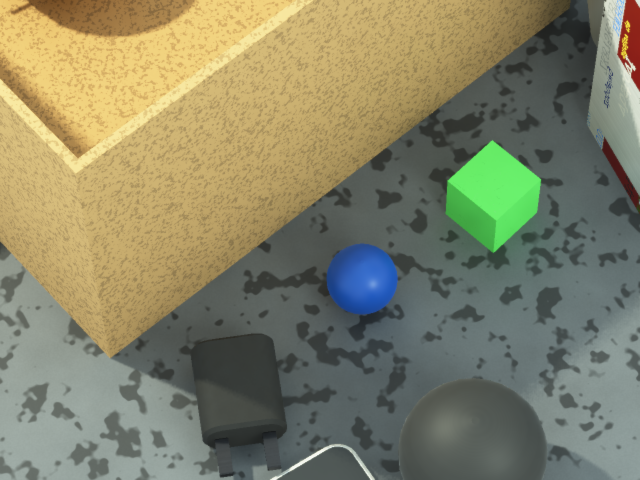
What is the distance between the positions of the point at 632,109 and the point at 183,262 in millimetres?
221

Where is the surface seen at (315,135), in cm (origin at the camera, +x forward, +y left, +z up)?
(120.7, 0.2, 4.9)

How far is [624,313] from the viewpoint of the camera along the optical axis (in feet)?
4.025

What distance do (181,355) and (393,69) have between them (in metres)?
0.168

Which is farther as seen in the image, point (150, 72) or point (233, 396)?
point (150, 72)

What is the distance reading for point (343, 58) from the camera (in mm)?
1171

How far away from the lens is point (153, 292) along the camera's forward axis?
1.202 m

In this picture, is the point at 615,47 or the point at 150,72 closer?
the point at 615,47

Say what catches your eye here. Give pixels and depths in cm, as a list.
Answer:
- plug (239, 396): 118.3 cm
- block (492, 196): 122.3 cm

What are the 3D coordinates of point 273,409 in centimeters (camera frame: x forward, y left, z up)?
(118.1, 2.1, -7.7)

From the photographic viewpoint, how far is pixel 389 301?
47.98 inches

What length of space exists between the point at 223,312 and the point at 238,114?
130 mm

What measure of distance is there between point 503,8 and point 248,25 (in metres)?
0.135

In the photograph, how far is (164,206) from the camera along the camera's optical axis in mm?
1148

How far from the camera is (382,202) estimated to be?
1.258 metres

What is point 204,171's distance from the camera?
1152 mm

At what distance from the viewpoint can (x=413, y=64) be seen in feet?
4.030
